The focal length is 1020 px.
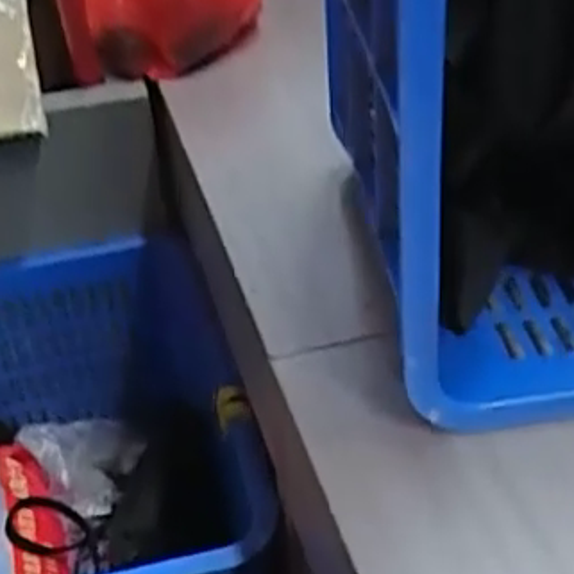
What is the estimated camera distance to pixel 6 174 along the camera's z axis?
84.5cm

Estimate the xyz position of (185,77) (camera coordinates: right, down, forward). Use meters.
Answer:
(-0.087, -0.176, 0.908)

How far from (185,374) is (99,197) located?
0.571 feet

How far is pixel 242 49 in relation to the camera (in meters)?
0.966

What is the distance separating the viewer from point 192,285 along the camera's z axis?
2.994 ft

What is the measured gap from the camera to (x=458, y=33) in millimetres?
647

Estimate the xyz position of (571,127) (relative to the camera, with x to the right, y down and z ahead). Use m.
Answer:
(0.155, -0.085, 0.574)

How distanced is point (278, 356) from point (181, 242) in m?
0.334

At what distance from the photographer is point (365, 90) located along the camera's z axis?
2.267 ft

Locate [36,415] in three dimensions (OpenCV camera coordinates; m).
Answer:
(-0.250, 0.129, 1.013)

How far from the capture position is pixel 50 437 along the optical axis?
101.6 cm

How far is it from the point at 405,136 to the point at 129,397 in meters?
0.569

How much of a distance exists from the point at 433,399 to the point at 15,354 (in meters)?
0.558

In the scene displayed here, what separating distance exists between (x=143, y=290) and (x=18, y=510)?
0.233 metres

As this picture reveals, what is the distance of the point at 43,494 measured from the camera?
97.6 cm

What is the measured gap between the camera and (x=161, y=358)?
0.964 metres

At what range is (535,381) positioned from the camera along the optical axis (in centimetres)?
54.4
